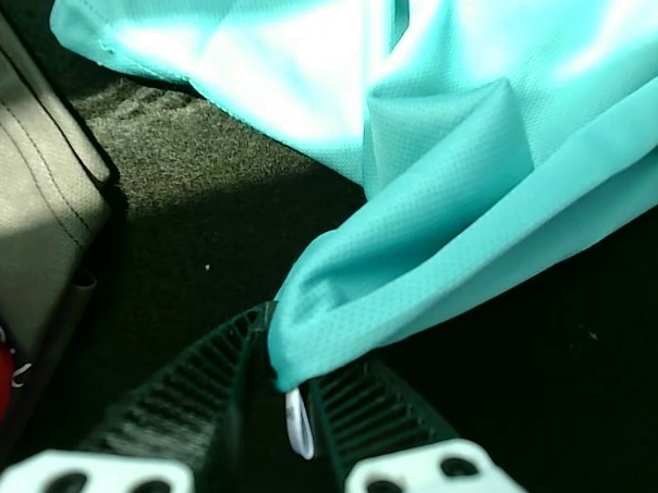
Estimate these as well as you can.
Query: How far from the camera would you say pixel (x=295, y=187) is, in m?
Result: I'd estimate 0.185 m.
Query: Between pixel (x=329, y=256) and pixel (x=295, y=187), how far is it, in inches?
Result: That's roughly 2.5 in.
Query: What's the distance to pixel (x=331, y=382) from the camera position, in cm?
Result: The camera is 10.5 cm from pixel (x=331, y=382).
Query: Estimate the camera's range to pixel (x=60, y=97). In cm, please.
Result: About 18.0 cm.
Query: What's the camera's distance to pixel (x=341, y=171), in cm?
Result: Depth: 17.5 cm.
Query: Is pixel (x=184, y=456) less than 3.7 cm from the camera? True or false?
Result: False.
